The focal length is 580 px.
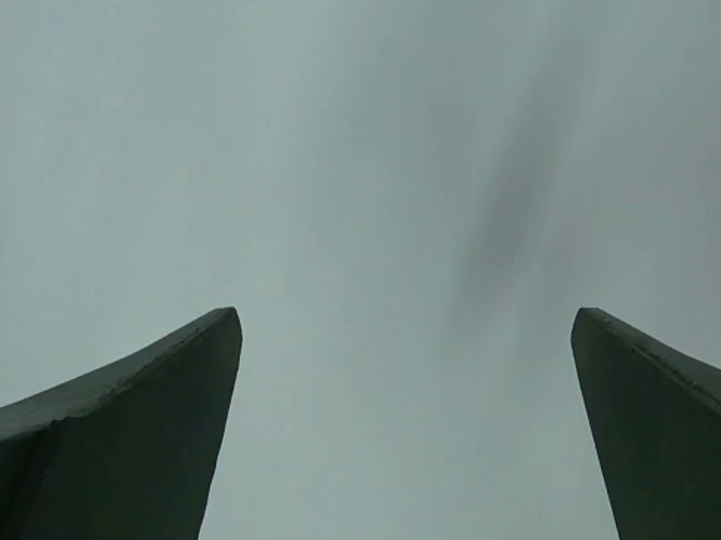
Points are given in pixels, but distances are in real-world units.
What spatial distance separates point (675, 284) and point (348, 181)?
19.2 centimetres

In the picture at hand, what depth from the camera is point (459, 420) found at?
0.319 metres

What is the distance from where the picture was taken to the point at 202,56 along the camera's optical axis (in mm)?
384

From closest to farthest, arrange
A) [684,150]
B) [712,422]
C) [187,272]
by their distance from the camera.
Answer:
1. [712,422]
2. [684,150]
3. [187,272]

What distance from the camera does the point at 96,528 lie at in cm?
8.0

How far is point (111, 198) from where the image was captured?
39.4cm

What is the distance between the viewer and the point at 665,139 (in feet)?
0.987

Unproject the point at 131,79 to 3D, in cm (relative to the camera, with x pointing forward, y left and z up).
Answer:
(39.7, 15.2, 12.7)

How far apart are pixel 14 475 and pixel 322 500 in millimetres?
295

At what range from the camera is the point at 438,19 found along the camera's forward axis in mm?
340

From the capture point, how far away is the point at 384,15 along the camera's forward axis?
350 mm

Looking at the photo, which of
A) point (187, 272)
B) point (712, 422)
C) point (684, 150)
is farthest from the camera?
point (187, 272)

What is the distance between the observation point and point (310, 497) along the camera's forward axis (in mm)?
341

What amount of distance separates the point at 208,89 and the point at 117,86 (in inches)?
2.64

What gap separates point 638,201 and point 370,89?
16.8 centimetres

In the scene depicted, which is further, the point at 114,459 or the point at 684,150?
the point at 684,150

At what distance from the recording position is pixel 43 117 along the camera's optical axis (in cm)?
41.3

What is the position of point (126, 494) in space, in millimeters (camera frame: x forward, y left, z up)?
(88, 35, -34)

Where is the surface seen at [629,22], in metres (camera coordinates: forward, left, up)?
(0.309, -0.149, 0.137)

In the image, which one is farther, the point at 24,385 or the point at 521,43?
the point at 24,385

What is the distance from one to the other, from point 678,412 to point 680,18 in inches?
11.64

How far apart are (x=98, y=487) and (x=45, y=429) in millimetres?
14

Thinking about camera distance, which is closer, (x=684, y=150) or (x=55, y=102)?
(x=684, y=150)
